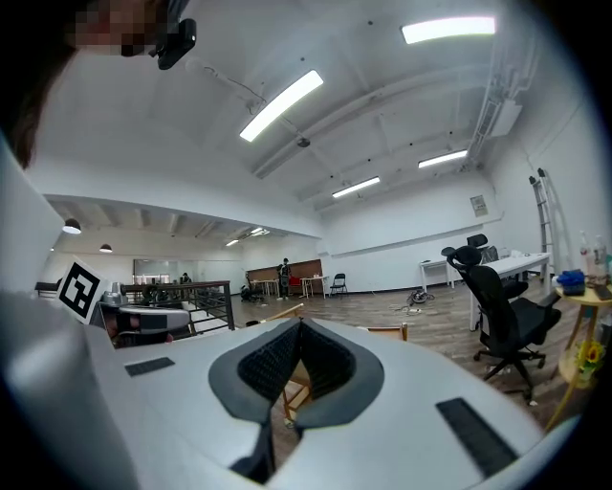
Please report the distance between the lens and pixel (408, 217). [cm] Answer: 366.3 centimetres
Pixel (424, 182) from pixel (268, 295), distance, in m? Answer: 7.403 metres
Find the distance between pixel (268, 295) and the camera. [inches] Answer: 257.1 inches
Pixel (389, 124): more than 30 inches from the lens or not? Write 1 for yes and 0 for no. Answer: 1
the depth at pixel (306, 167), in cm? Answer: 326.1 centimetres
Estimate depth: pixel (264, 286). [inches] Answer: 268.6 inches
